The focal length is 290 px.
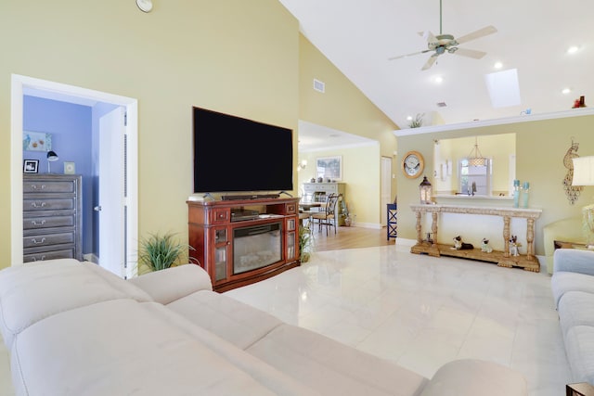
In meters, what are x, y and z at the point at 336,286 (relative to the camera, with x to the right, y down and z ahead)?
(0.47, 1.05, 3.51)

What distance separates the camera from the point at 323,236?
704 cm

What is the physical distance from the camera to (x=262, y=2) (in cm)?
432

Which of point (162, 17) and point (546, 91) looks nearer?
point (162, 17)

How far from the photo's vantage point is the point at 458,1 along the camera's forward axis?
386 cm

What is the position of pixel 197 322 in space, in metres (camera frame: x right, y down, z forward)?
(-0.51, 0.63, 1.50)

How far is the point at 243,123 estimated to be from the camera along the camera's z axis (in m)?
3.78

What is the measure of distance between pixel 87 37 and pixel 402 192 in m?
5.36

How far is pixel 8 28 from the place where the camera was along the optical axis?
2.32 metres

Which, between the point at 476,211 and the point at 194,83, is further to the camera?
the point at 476,211

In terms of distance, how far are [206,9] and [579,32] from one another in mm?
4984

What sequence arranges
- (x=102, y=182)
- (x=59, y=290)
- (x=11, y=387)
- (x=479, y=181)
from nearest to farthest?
(x=59, y=290), (x=11, y=387), (x=102, y=182), (x=479, y=181)

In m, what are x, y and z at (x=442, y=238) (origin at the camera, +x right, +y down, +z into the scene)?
(2.66, 0.75, 5.40)

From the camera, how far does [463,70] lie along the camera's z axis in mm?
5379

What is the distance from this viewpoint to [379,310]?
281 centimetres

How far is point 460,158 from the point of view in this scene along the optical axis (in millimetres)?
9414

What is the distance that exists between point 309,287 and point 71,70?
10.5 ft

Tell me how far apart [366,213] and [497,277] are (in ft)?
15.1

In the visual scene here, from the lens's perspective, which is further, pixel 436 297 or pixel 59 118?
pixel 59 118

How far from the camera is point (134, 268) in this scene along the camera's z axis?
121 inches

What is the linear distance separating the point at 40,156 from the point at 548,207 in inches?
288

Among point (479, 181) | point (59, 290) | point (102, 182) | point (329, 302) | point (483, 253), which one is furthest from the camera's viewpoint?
point (479, 181)

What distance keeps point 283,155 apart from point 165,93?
1781 mm
